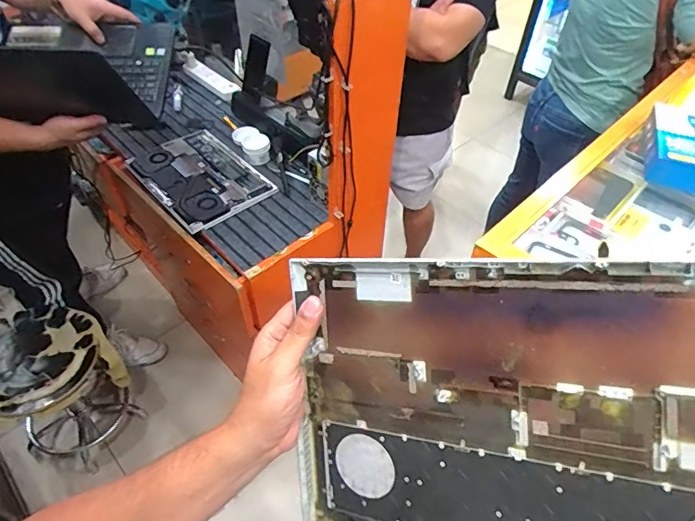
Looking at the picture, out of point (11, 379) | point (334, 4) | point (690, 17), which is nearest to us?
point (334, 4)

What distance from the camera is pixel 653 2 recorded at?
107.4cm

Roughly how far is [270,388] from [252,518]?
1.263 m

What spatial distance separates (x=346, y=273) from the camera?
36.9 centimetres

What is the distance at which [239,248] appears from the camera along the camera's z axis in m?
1.138

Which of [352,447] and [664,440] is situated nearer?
[664,440]

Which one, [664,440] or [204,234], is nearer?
[664,440]

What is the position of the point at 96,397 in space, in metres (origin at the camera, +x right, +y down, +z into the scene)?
(-0.892, 0.487, 1.648)

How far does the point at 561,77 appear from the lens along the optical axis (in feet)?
4.481

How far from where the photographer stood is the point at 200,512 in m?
0.379

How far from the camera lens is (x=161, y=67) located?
3.323ft

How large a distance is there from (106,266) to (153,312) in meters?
0.300

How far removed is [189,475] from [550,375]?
0.938ft

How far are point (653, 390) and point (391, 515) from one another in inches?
8.76

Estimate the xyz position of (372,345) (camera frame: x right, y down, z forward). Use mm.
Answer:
(20, 68, 367)

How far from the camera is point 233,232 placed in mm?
1133

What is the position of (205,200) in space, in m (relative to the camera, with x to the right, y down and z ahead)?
(-0.364, -0.156, 1.190)

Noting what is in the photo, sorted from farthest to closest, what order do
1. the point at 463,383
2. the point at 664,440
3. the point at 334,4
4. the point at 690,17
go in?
the point at 690,17
the point at 334,4
the point at 463,383
the point at 664,440

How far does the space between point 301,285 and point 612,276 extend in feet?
0.745

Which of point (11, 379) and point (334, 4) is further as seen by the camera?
point (11, 379)

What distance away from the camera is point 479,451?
337mm

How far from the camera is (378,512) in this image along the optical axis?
0.385 m

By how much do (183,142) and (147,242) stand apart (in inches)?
27.43
